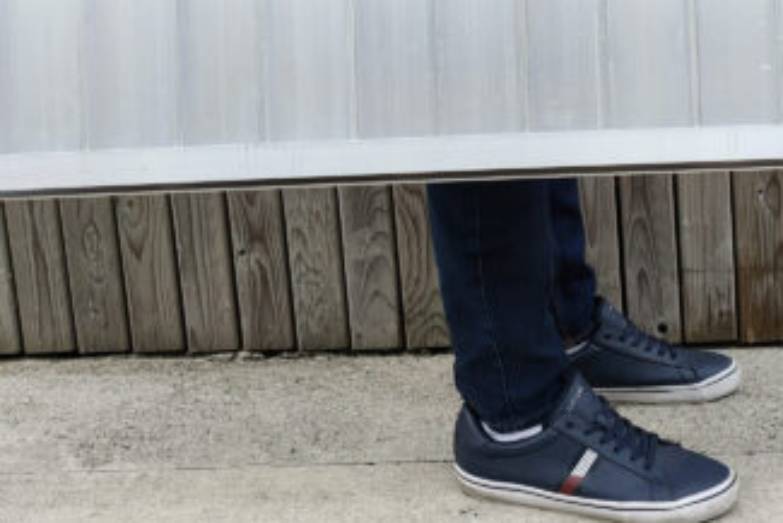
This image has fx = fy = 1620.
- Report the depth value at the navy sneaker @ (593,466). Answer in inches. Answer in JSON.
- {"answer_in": 66.5}
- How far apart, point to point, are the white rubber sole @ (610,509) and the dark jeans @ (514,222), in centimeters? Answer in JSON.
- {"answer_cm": 31.4}
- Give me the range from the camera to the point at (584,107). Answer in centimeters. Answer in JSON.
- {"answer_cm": 156.5}
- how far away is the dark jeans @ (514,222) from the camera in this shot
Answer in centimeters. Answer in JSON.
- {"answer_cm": 166.5}
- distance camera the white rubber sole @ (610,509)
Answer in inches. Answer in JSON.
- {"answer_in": 65.8}
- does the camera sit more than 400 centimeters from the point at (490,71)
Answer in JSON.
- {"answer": false}
